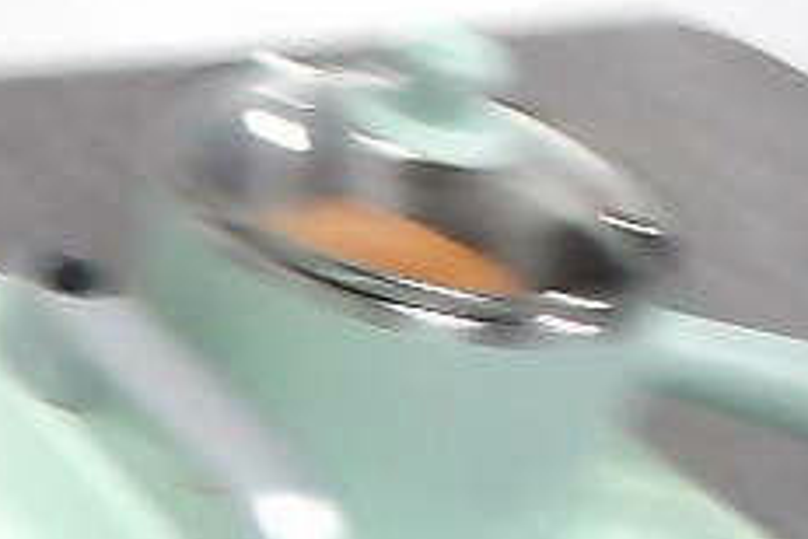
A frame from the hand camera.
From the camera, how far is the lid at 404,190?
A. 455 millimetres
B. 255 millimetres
A
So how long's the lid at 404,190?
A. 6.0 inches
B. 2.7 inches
A
